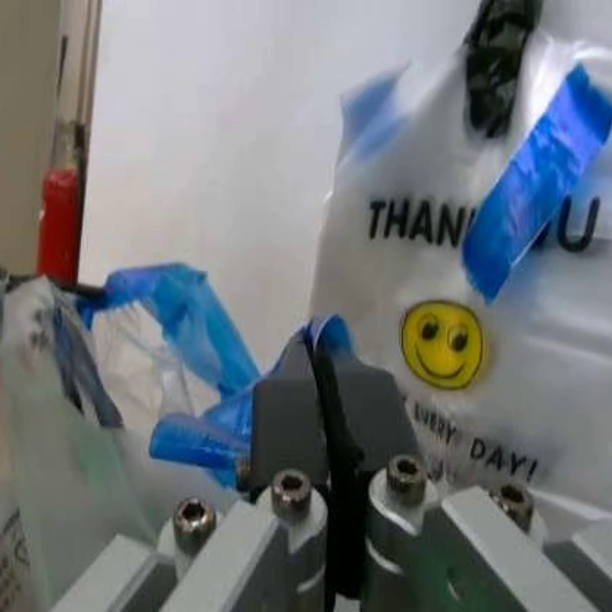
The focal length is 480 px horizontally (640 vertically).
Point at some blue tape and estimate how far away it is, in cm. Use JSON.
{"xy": [543, 172], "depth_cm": 34.3}
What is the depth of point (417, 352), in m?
0.457
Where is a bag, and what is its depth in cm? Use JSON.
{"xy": [524, 375], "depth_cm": 36.3}
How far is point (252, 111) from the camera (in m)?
0.642
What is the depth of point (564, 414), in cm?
34.1
